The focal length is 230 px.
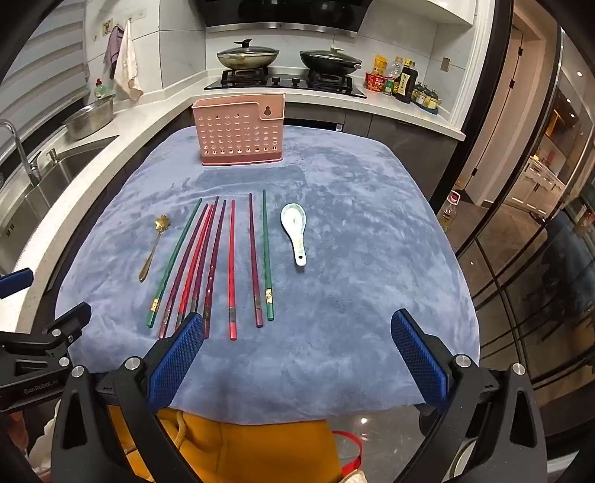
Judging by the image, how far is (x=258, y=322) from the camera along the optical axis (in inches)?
10.05

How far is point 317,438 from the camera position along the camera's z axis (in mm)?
215

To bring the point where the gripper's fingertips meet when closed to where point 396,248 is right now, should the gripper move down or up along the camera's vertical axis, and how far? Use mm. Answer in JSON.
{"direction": "up", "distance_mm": 39}

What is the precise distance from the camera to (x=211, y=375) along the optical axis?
20.8cm

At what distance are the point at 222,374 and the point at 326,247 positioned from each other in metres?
0.22

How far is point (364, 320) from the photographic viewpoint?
0.878 feet

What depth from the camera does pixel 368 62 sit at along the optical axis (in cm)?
105.9

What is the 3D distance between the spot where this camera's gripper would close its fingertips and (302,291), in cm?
16.1

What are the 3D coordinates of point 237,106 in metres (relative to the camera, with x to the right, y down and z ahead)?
(-0.118, -0.276, 0.372)

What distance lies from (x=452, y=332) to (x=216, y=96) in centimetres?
108.0

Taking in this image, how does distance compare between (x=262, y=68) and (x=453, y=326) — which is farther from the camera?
(x=262, y=68)

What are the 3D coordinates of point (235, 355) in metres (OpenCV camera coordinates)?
(-0.070, 0.116, 0.229)

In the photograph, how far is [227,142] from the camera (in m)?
0.43

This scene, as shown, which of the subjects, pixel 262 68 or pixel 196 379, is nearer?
pixel 196 379

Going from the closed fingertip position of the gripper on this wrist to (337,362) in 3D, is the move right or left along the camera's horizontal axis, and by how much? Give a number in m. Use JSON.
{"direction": "right", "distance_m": 0.041}

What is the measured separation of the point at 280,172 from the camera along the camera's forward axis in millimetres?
454

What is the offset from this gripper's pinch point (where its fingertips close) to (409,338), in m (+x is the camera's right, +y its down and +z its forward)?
(0.048, 0.003, -0.041)

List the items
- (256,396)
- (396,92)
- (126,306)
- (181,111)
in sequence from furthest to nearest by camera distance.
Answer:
(396,92)
(181,111)
(126,306)
(256,396)

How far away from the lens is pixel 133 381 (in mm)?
54

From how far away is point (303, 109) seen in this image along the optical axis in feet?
2.81

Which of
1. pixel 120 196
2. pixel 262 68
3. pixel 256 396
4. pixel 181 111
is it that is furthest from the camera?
pixel 262 68

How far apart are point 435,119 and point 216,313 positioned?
125.8cm

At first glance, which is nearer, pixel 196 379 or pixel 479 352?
pixel 196 379

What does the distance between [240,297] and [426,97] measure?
4.680 ft

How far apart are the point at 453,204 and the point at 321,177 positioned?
1.36 metres

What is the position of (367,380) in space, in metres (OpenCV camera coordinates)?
(0.075, 0.143, 0.215)

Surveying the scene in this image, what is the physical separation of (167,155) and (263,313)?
500 mm
